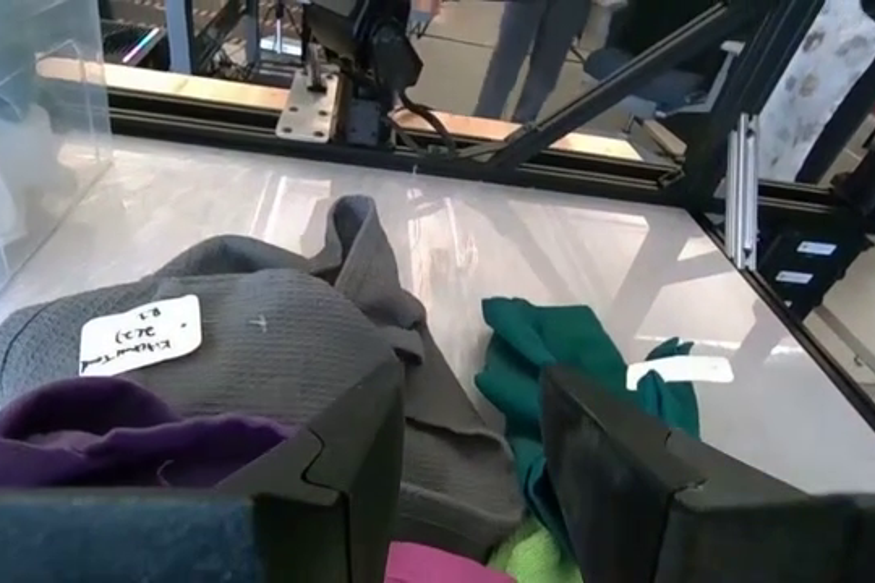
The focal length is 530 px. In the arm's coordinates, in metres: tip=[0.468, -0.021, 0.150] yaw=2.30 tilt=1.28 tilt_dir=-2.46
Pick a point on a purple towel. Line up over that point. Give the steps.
Purple towel: pixel (86, 434)
Spot straight below the gripper: below the image
Gap right in the image ≈ -0.115 m
Gap up in the image ≈ 0.036 m
Image right, in the arm's axes = (cos(yaw), sin(yaw)) = (cos(2.30), sin(2.30)) = (-0.666, 0.746)
Image up, in the arm's axes = (-sin(yaw), cos(yaw)) = (-0.746, -0.666)
Move = gap right × image right + gap up × image up = -0.115 × (-0.666, 0.746) + 0.036 × (-0.746, -0.666) = (0.050, -0.110) m
New position = tip + move = (0.468, -0.021) + (0.050, -0.110) = (0.518, -0.131) m
Length of the move = √(0.050² + (-0.110)²) = 0.121 m
Lined up before the move (within 0.02 m)? 0.121 ≥ 0.02, so no
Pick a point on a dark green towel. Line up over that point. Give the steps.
Dark green towel: pixel (543, 337)
Spot straight below the gripper: below the image
Gap right in the image ≈ 0.083 m
Gap up in the image ≈ 0.175 m
Image right, in the arm's axes = (cos(yaw), sin(yaw)) = (cos(2.30), sin(2.30)) = (-0.666, 0.746)
Image up, in the arm's axes = (-sin(yaw), cos(yaw)) = (-0.746, -0.666)
Move = gap right × image right + gap up × image up = 0.083 × (-0.666, 0.746) + 0.175 × (-0.746, -0.666) = (-0.186, -0.055) m
New position = tip + move = (0.468, -0.021) + (-0.186, -0.055) = (0.282, -0.076) m
Length of the move = √((-0.186)² + (-0.055)²) = 0.194 m
Lined up before the move (within 0.02 m)? 0.194 ≥ 0.02, so no
